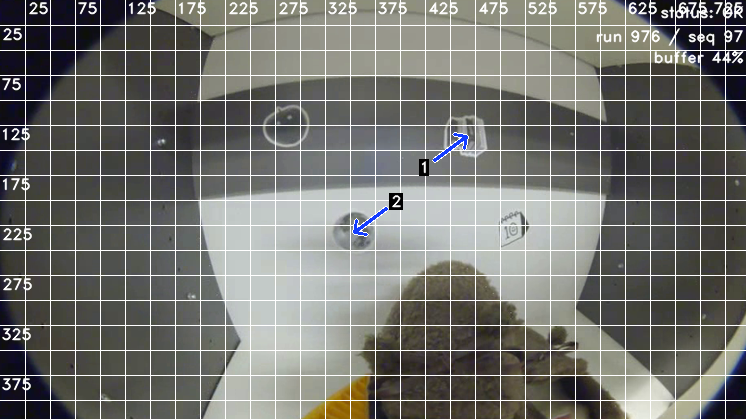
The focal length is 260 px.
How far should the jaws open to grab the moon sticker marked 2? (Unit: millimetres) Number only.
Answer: 39
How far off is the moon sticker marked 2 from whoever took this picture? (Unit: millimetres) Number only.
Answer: 236
